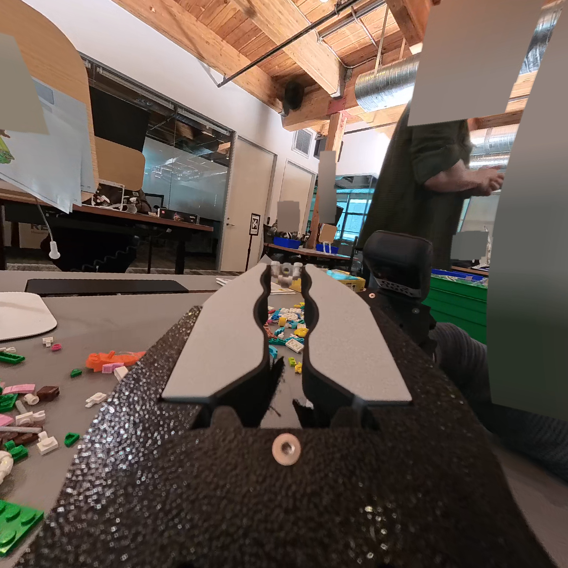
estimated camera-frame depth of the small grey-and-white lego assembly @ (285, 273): 13 cm.
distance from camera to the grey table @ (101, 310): 36 cm.
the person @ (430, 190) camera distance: 80 cm.
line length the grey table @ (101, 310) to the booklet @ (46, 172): 19 cm.
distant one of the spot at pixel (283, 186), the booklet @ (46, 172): The spot at pixel (283, 186).
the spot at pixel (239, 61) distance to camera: 365 cm.
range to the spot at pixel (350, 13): 272 cm.
